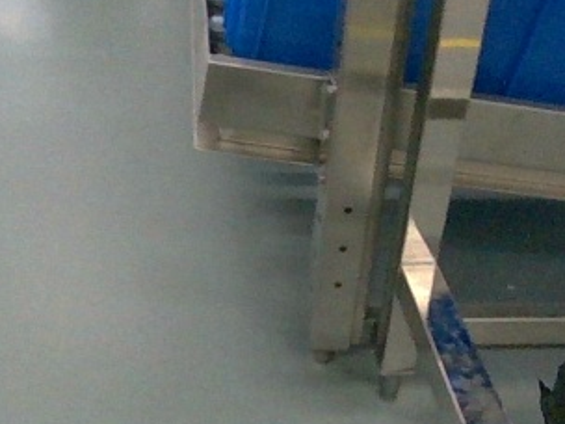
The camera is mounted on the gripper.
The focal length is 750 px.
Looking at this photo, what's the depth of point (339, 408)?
approximately 869 millimetres
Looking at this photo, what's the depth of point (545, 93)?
approximately 890 millimetres
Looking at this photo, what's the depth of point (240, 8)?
approximately 806 millimetres
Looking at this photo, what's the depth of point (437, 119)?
approximately 706 millimetres
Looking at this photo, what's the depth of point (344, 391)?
approximately 891 millimetres
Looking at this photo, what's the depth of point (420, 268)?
approximately 768 millimetres
